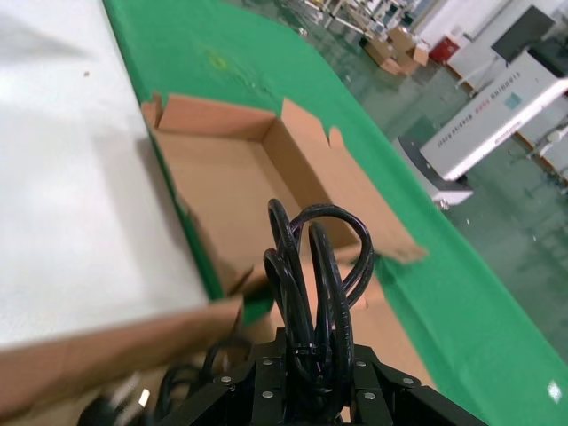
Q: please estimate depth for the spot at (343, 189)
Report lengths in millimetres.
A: 585mm
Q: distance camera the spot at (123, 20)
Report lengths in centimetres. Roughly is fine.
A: 56cm
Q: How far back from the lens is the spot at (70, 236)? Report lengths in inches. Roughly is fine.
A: 12in
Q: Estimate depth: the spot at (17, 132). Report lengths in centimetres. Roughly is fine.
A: 34cm
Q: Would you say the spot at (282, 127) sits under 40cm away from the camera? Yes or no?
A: no
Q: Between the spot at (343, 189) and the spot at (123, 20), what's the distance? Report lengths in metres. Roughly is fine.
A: 0.45m
